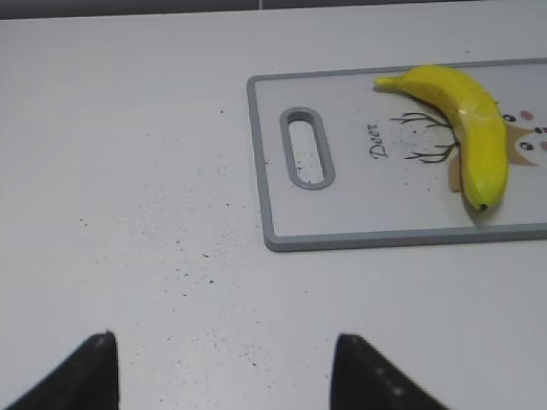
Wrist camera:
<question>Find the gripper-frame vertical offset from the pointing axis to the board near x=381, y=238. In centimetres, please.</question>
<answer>Down 7.0 cm.</answer>
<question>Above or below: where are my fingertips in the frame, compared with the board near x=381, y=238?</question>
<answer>Below.</answer>
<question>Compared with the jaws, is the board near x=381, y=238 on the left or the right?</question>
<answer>Right.</answer>
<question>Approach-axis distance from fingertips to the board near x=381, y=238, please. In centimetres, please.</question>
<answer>27.5 cm.</answer>
